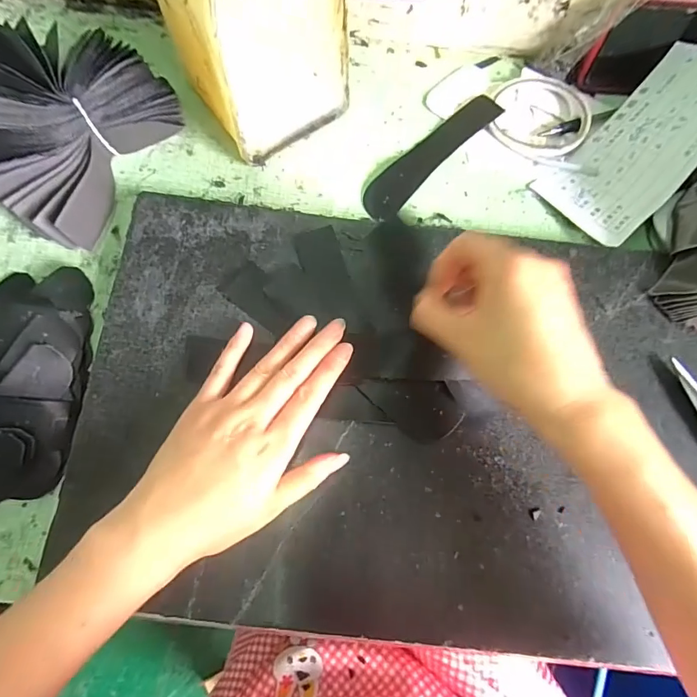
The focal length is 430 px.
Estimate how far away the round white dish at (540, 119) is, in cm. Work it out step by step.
Edge pixels: (488, 126), (591, 126)
Real size ~ 9.6 cm
Apparent size = 591 - 488 = 103 px
Depth = focal length * real size / apparent size = 430 * 9.6 / 103 = 40.1 cm
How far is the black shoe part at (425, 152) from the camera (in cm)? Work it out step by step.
Edge pixels: (367, 214), (488, 97)
Real size ~ 15.4 cm
Apparent size = sqrt((488 - 367)**2 + (214 - 97)**2) = 168 px
Depth = focal length * real size / apparent size = 430 * 15.4 / 168 = 39.4 cm
